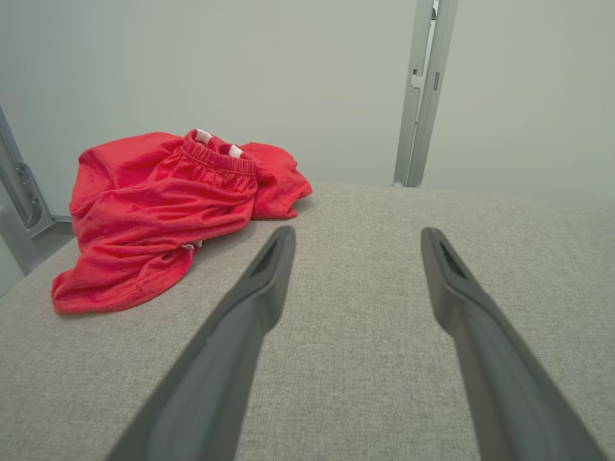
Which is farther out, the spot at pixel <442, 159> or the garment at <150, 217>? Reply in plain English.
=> Between the garment at <150, 217> and the spot at pixel <442, 159>, the one that lies farther from the camera is the spot at pixel <442, 159>.
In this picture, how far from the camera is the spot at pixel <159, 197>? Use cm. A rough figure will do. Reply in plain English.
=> Seen from the camera, the spot at pixel <159, 197> lies at a depth of 29 cm.
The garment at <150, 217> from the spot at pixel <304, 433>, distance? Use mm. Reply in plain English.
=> Going straight from the garment at <150, 217> to the spot at pixel <304, 433> covers 204 mm.
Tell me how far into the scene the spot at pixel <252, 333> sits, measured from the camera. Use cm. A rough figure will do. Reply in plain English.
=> The distance between the lens and the spot at pixel <252, 333> is 8 cm.
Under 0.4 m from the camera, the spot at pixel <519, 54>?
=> nope
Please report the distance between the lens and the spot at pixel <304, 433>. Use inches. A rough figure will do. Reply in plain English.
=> The spot at pixel <304, 433> has a depth from the camera of 7 in.
